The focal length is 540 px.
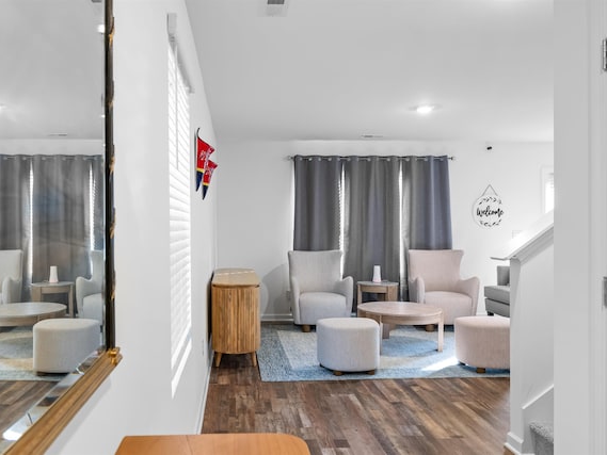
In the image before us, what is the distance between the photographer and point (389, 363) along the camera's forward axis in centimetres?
515

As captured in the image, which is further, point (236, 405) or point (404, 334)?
point (404, 334)

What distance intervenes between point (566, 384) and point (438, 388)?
2.60 metres

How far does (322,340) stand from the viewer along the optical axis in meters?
4.86

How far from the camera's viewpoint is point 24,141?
2.18 ft

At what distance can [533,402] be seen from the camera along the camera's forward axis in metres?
3.11

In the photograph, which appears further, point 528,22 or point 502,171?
point 502,171

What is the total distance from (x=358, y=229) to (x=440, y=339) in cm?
220

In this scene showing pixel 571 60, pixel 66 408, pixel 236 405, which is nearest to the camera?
pixel 66 408

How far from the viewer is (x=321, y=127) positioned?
637 centimetres

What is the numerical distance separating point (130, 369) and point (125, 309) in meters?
0.16

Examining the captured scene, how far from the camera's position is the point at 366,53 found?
362 cm

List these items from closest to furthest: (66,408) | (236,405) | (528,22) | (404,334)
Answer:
1. (66,408)
2. (528,22)
3. (236,405)
4. (404,334)

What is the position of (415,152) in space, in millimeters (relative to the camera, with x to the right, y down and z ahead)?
(1599, -1066, 7644)

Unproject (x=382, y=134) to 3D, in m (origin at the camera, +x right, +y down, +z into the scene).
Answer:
(1.03, -1.21, 7.00)

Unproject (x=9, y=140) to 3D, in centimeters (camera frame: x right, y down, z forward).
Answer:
(-34, -10, 63)

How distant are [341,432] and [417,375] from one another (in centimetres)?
152

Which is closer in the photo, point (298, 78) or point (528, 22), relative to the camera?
point (528, 22)

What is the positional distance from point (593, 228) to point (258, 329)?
12.1 ft

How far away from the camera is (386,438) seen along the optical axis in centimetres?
334

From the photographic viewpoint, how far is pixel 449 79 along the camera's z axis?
4.27 m

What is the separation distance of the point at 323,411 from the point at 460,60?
8.78ft

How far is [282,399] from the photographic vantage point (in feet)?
13.5
